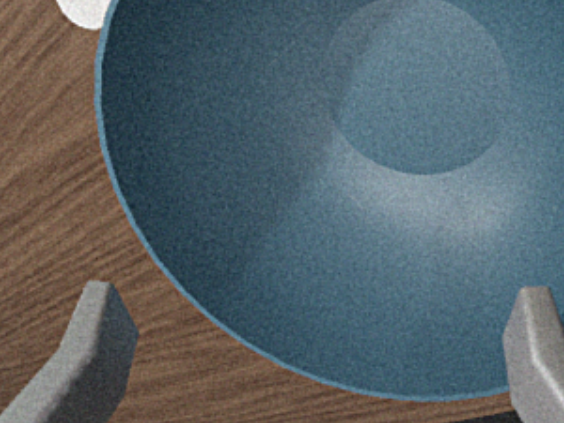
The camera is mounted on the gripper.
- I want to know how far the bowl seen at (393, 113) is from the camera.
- 25.3 cm
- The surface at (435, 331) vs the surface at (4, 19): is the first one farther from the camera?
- no
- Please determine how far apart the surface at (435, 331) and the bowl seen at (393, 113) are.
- 9.4 cm
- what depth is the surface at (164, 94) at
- 23.6 cm
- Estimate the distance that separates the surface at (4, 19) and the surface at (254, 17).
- 17.3 cm
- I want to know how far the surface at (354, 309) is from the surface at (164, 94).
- 12.1 cm
